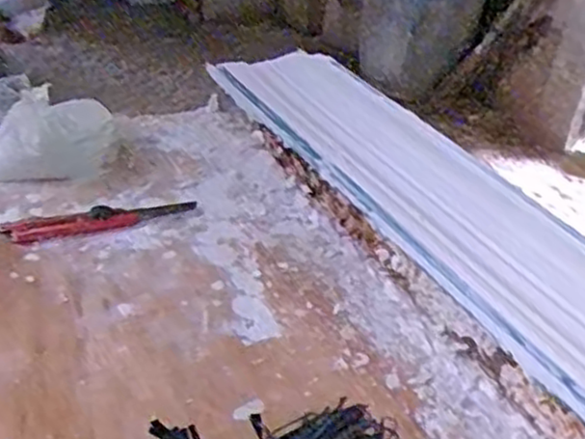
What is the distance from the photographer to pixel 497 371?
2.074ft

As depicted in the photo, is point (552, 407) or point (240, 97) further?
point (240, 97)

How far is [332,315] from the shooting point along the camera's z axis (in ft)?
2.24

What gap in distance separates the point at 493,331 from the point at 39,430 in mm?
362

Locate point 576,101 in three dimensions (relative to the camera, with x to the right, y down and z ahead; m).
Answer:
(1.046, -0.433, 2.770)

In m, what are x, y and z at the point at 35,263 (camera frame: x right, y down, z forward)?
(-0.239, 0.041, 0.686)

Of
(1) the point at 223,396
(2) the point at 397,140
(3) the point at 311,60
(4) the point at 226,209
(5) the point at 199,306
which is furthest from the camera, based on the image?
(3) the point at 311,60

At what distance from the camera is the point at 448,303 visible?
67.1 cm

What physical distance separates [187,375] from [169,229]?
207 millimetres

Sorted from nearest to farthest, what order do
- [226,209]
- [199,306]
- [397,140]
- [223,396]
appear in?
[223,396] → [199,306] → [226,209] → [397,140]

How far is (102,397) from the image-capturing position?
0.56 metres

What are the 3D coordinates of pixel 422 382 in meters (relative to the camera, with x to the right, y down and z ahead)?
(0.109, 0.137, 0.630)

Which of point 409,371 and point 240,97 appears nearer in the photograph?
point 409,371

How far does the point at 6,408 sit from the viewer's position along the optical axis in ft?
1.79

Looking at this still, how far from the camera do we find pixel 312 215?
0.81 meters

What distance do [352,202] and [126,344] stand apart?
11.21 inches

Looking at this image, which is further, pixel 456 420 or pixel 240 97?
pixel 240 97

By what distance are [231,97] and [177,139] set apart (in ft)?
0.33

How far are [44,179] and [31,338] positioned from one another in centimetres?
25.4

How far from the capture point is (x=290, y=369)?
2.033ft

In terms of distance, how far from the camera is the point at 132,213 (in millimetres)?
772

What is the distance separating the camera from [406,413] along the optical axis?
0.59 meters

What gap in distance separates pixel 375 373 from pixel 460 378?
0.239 ft
